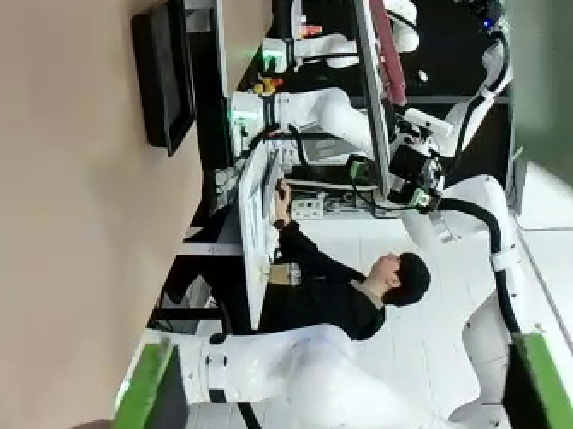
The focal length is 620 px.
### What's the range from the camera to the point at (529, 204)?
That's 4.88m.

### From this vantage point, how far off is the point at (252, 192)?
Estimated at 2.13m.

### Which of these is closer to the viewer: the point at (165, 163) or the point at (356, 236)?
I'd say the point at (165, 163).

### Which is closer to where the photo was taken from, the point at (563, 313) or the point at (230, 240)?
the point at (230, 240)

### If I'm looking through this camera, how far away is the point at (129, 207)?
I'd estimate 0.68m.

